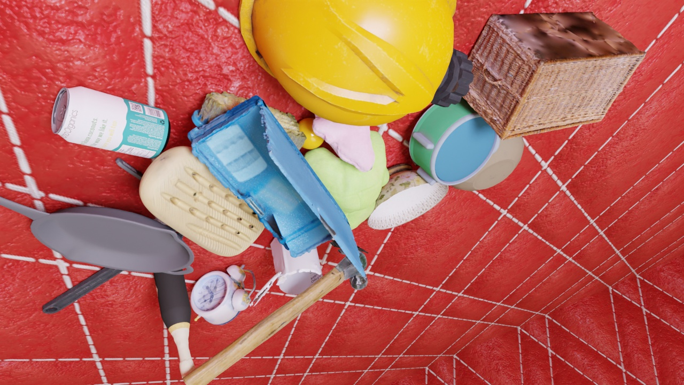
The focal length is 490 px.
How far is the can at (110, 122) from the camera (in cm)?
49.6
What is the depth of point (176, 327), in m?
0.742
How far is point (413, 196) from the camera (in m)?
0.776
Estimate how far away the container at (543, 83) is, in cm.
64.3
